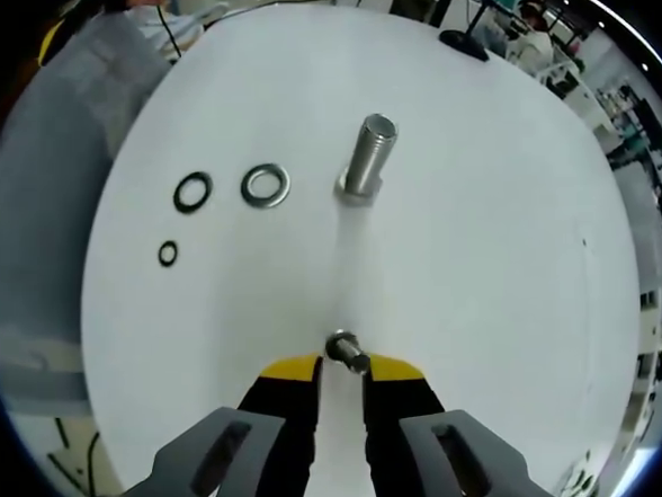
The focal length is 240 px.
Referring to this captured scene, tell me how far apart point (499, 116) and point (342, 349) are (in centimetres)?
33.1

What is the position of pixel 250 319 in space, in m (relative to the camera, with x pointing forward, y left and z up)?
(0.137, 0.050, -0.044)

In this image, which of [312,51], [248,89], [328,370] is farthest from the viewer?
[312,51]

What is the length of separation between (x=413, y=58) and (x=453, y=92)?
8.0cm

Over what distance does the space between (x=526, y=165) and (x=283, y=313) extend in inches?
12.04

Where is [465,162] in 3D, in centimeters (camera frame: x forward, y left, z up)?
(18.7, -12.5, 8.0)

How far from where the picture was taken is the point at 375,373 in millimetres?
87

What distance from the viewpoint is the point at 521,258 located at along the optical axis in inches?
6.61

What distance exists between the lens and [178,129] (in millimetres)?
172

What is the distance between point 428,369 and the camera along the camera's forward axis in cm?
13.8

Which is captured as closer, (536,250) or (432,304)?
(432,304)

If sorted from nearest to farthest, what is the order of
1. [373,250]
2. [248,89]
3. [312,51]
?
[373,250], [248,89], [312,51]

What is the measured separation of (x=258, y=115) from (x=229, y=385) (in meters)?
0.211

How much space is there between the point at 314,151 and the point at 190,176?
0.329 feet

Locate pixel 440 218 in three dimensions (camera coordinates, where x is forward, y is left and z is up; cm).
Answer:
(16.8, -8.3, 2.3)

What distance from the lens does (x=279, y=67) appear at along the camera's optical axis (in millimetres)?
203

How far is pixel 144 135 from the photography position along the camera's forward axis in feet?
0.552

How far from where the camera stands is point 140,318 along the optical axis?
12.8 cm

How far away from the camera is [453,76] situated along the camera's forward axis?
9.20 inches

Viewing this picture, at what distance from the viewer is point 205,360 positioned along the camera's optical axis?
127 mm

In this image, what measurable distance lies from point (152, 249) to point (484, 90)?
1.424ft

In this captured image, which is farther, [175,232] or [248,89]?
[248,89]
